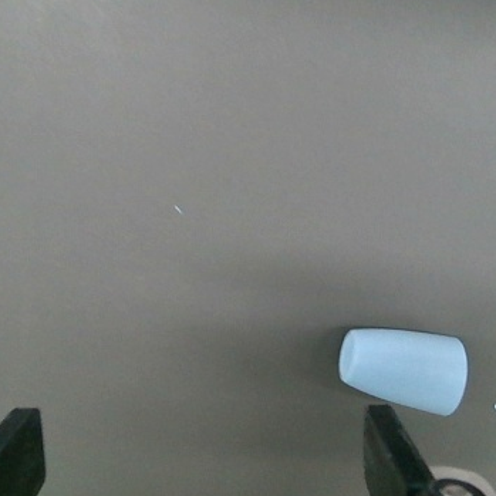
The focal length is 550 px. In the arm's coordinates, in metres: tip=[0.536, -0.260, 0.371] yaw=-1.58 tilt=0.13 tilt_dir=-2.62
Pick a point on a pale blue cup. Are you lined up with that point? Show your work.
Pale blue cup: at (404, 370)
Going straight down, the gripper lands at: (204, 221)
Offset right in the image ≈ 0.179 m
Offset up in the image ≈ -0.132 m
Image right, in the arm's axes = (cos(yaw), sin(yaw)) = (cos(-1.58), sin(-1.58)) = (-0.009, -1.000)
Image up, in the arm's axes = (-sin(yaw), cos(yaw)) = (1.000, -0.009)
Move = offset right × image right + offset up × image up = 0.179 × (-0.009, -1.000) + (-0.132) × (1.000, -0.009) = (-0.134, -0.178) m
New position = tip + move = (0.536, -0.260) + (-0.134, -0.178) = (0.402, -0.438) m
Distance to move = √((-0.134)² + (-0.178)²) = 0.223 m
Lined up (within 0.02 m)? 0.223 ≥ 0.02, so no
